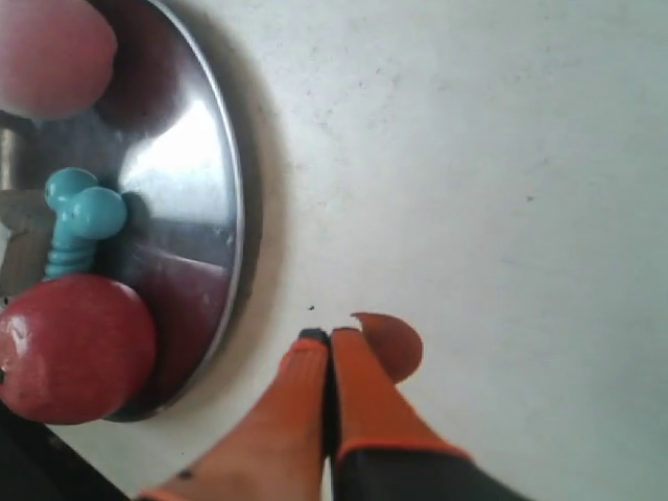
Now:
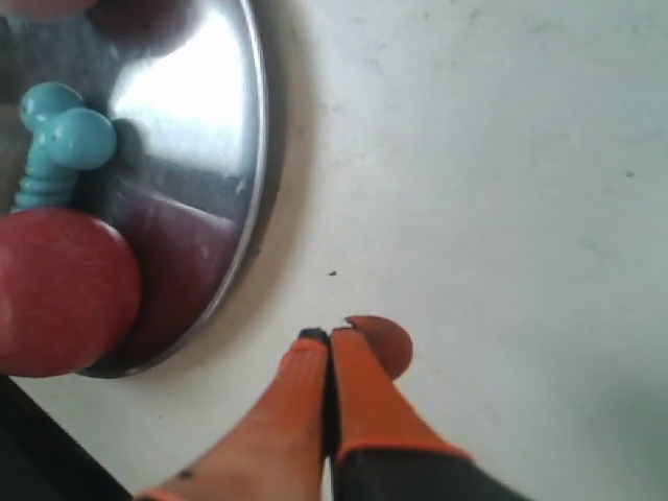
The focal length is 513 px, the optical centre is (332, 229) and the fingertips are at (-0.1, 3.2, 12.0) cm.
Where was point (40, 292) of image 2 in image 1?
[67, 348]
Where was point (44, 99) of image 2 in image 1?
[64, 182]
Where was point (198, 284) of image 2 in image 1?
[203, 328]
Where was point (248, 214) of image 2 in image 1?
[234, 260]
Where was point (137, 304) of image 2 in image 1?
[153, 351]
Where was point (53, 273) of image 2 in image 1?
[77, 331]
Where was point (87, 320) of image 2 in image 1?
[109, 369]
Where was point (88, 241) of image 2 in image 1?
[106, 300]
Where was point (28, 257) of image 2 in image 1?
[56, 319]
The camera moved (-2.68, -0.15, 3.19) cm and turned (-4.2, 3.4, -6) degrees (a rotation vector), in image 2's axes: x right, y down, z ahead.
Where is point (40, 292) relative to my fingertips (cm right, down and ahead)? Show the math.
In image 1: (67, 348)
Lens distortion: small, but the parallax is too slight for a reliable depth
Estimated depth: about 21.6 cm
Right of the camera = (x - centre x) * depth / focal length = (40 - 332) * 21.6 / 513 = -12.3 cm
Down from the camera = (y - centre y) * depth / focal length = (292 - 229) * 21.6 / 513 = 2.7 cm
From the fingertips = (right, down, depth) - fingertips = (-12.3, 2.7, 21.6) - (-0.1, 3.2, 12.0) = (-12.2, -0.5, 9.6) cm
Would the fingertips close on that exact spot? no
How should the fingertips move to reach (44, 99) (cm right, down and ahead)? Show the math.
In image 1: (64, 182)
Lens distortion: small
Without the rotation = (64, 182) rotated by (4.2, -3.4, 6) degrees = (29, 111)
Parallax in x = 29 - 44 = -15 px
Pixels from centre = 29 - 332 = -303 px
Depth = (focal length * move right - pixels from centre * move ahead) / parallax = (513 * (-2.68) - (-303) * 3.19) / (-15) = (-1374.84 - (-966.57)) / (-15) = -408.27 / (-15) = 27.2 cm
Right of the camera: about -15.1 cm
Down from the camera: about -6.8 cm
From the fingertips = (right, down, depth) - fingertips = (-15.1, -6.8, 27.2) - (-0.1, 3.2, 12.0) = (-15.0, -10.0, 15.2) cm
Would the fingertips close on that exact spot? no
